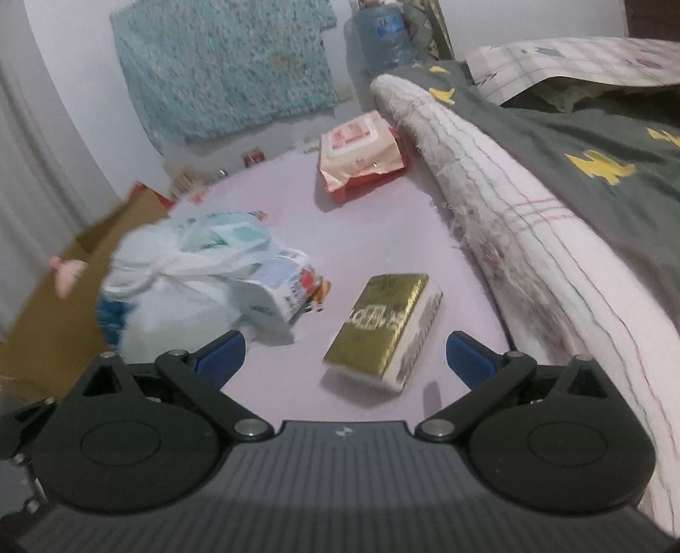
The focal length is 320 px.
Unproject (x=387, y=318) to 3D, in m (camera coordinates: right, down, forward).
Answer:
(0.026, 0.028, 0.193)

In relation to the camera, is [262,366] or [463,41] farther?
[463,41]

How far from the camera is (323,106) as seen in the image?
1.538 metres

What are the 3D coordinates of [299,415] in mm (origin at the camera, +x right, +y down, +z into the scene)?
(-35, 109, 223)

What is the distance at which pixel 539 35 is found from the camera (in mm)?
1503

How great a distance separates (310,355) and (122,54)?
1918 millimetres

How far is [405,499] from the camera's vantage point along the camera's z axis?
39mm

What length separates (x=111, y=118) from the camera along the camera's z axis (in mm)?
1267

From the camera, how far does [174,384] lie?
70 millimetres

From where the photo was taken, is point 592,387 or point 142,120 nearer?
point 592,387

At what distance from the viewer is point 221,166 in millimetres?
1699

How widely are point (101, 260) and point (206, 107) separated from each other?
58.88 inches

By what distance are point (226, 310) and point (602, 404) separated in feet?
0.889

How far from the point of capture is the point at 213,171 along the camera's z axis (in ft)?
5.585

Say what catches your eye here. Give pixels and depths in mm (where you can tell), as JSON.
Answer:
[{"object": "gold tissue pack", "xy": [383, 328], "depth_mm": 191}, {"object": "red-and-pink wipes pack", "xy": [361, 158]}]

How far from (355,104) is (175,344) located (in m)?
1.663

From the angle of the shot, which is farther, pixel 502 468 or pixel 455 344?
pixel 455 344

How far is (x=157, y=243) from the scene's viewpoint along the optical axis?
0.285m
